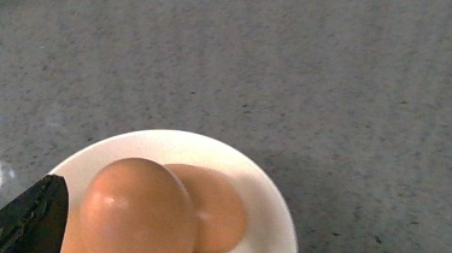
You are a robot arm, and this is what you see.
How far is the bowl located at (268,236) in front of your fingers, counting only the gripper's forward direction?
7.1 cm.
Check: the bowl located at (268,236) lies to the left of the end effector?
No.
What's the fingertip-to-target distance if the target is the top egg located at (138,221)?
7.9 cm.
how much up/down does the arm need to go, in the end effector's frame, to face the bowl located at (268,236) straight on
Down 9.2 cm.
